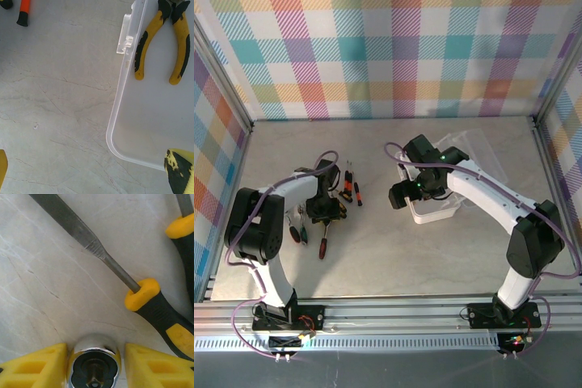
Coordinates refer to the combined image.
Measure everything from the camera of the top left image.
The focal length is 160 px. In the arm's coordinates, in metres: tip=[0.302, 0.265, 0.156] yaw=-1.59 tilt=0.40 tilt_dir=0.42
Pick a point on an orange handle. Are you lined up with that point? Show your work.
Orange handle: pixel (24, 12)
Where the gripper would land: (101, 112)
Error right in the picture: about -0.108 m
Error up in the picture: about 0.145 m
Picture right, in the arm's axes = (cos(yaw), sin(yaw)) = (cos(-1.59), sin(-1.59)) = (-0.019, -1.000)
Picture up, in the arm's axes = (-sin(yaw), cos(yaw)) = (1.000, -0.019)
Move = error right * picture right + error up * picture up = -0.108 * (-0.019, -1.000) + 0.145 * (1.000, -0.019) = (0.147, 0.105) m
New position = tip + move = (0.302, 0.265) + (0.147, 0.105) = (0.449, 0.370) m
Distance to move = sqrt(0.147^2 + 0.105^2) = 0.181 m
Lined up (within 0.02 m)? 0.181 >= 0.02, so no
